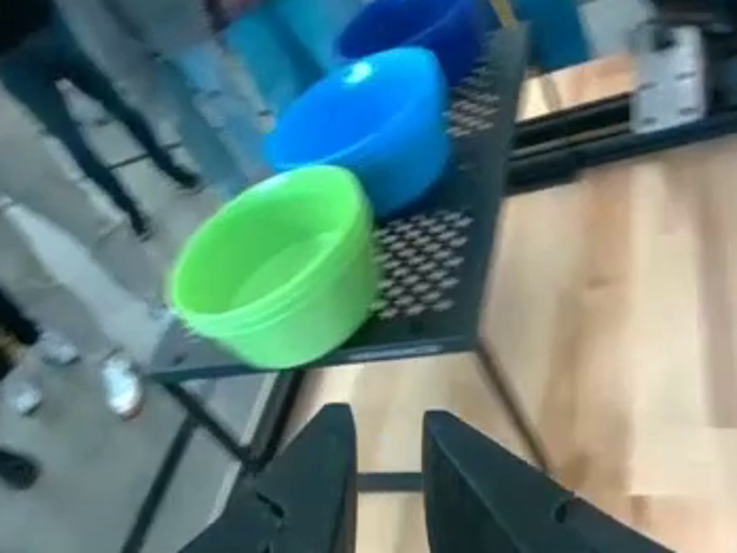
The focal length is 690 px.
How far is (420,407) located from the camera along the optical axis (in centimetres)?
52.0

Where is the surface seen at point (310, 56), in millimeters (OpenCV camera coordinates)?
(-162, -601, 1910)

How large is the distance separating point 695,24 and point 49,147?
5.736ft

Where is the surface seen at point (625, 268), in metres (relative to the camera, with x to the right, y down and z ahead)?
(0.192, -0.006, 0.525)

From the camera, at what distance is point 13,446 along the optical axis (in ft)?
7.711

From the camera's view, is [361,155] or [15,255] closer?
[361,155]

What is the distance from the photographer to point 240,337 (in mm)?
354

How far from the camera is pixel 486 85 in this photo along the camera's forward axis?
1.645 ft

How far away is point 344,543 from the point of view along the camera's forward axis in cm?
7.6

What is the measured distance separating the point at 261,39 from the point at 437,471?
74.29 inches

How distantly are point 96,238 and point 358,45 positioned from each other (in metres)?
1.671

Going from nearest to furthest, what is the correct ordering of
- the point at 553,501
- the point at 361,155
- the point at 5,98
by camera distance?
the point at 553,501 < the point at 361,155 < the point at 5,98

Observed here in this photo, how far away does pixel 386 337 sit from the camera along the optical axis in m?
0.362

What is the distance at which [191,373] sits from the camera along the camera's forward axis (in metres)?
0.426

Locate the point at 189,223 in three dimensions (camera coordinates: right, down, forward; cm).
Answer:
(-77.6, -22.6, 294.7)

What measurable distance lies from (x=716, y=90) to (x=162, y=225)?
277.2 centimetres

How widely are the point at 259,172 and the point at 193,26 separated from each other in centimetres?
67.1

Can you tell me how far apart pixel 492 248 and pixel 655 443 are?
0.161m

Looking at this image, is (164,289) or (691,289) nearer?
(691,289)

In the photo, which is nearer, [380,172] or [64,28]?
[380,172]

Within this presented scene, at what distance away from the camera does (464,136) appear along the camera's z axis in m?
0.466

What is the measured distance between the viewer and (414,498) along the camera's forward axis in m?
0.464

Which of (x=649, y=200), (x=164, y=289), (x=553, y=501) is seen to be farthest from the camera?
(x=164, y=289)
